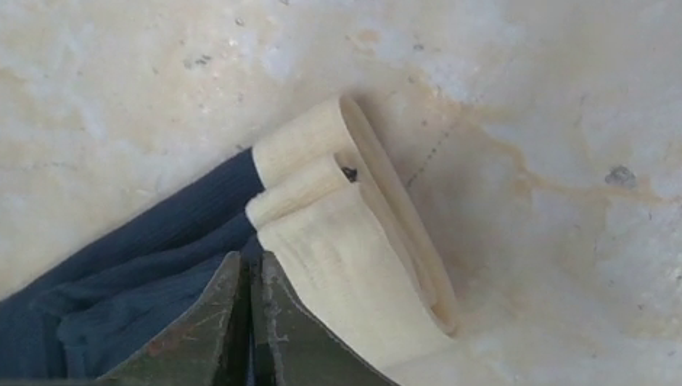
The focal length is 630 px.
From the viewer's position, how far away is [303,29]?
8.03 inches

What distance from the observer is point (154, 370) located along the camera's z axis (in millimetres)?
78

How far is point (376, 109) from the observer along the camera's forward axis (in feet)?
0.66

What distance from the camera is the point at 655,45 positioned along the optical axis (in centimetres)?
17.3

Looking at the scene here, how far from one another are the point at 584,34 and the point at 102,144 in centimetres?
17.6

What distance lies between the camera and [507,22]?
0.601ft

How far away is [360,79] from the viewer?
0.20m

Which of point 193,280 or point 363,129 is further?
point 193,280

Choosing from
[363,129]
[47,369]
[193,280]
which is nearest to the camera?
[363,129]

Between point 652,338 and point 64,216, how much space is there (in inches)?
8.68

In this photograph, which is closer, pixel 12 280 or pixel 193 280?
pixel 193 280

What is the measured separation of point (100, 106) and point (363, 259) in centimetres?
12.8

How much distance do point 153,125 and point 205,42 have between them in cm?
3.9

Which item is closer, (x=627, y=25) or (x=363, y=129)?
(x=627, y=25)

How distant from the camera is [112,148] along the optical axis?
0.793ft

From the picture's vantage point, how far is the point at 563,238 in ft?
0.63

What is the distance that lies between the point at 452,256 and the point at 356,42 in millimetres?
74

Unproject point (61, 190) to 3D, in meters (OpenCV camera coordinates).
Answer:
(-0.119, -0.001, 0.256)

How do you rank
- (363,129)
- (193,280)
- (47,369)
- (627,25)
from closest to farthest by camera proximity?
(627,25) → (363,129) → (193,280) → (47,369)

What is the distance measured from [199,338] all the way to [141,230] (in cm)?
15.7

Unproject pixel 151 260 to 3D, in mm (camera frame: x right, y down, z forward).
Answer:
(-73, 26, 234)

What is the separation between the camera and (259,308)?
0.11m

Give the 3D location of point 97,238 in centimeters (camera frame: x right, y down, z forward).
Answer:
(-10.2, 1.9, 25.4)
